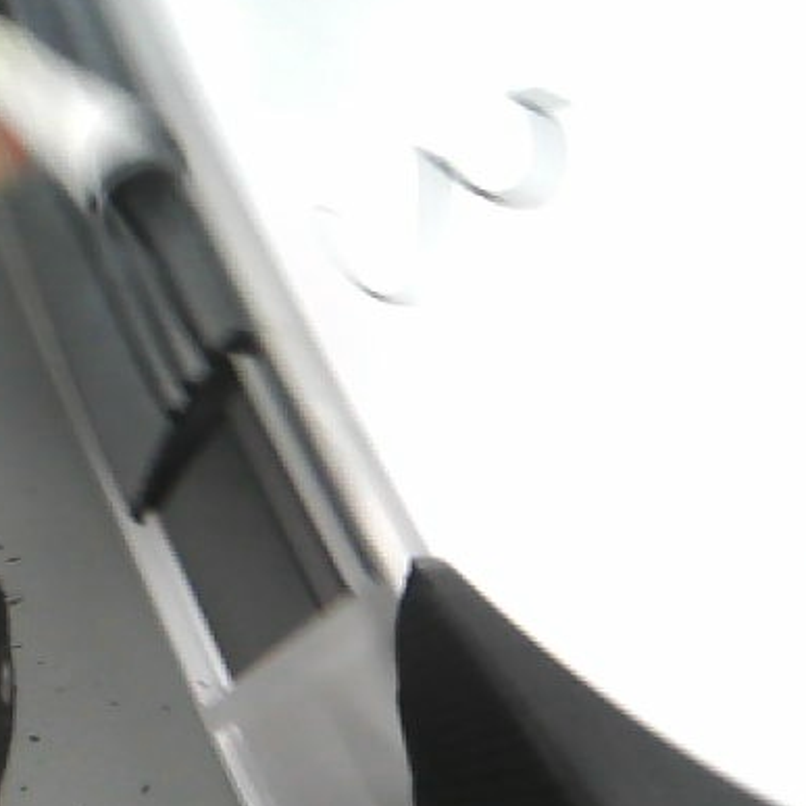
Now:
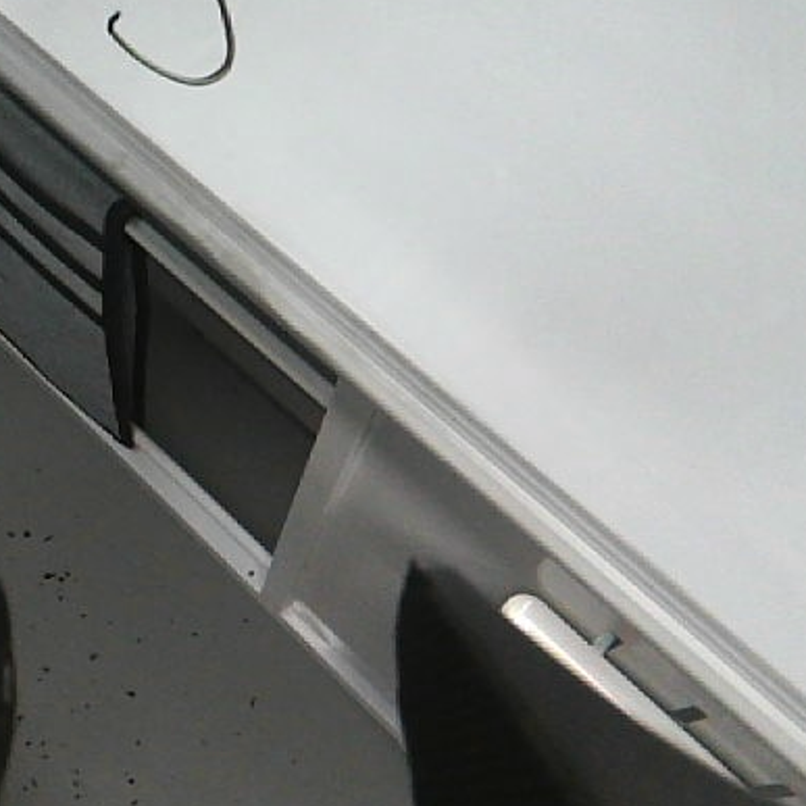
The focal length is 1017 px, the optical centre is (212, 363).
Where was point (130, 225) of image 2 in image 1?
[242, 356]
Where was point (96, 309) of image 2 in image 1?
[170, 403]
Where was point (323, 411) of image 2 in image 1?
[348, 596]
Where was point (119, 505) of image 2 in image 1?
[92, 553]
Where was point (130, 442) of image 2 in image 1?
[140, 518]
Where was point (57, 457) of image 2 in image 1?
[52, 485]
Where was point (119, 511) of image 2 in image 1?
[89, 559]
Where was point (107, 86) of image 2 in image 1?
[286, 258]
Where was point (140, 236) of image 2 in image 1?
[248, 371]
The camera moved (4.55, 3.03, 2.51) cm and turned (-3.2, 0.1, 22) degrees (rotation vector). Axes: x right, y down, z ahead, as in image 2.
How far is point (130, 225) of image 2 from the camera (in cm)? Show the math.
Match in image 1: (242, 356)
Lens distortion: small
Corrected for the turn = (242, 356) rotated by (3.2, -0.1, -22) degrees = (225, 290)
Shift in x = 225 - 130 = 95 px
Pixels from centre = 225 - 212 = 13 px
Depth = (focal length * move right - pixels from centre * move ahead) / shift = (1017 * 4.55 - 13 * 2.51) / 95 = (4627.35 - 32.63) / 95 = 4594.72 / 95 = 48.4 cm
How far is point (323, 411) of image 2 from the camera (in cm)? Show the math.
Match in image 1: (348, 596)
Lens distortion: small
Corrected for the turn = (348, 596) rotated by (3.2, -0.1, -22) degrees = (411, 472)
Shift in x = 411 - 323 = 88 px
Pixels from centre = 411 - 212 = 199 px
Depth = (focal length * move right - pixels from centre * move ahead) / shift = (1017 * 4.55 - 199 * 2.51) / 88 = (4627.35 - 499.49) / 88 = 4127.86 / 88 = 46.9 cm
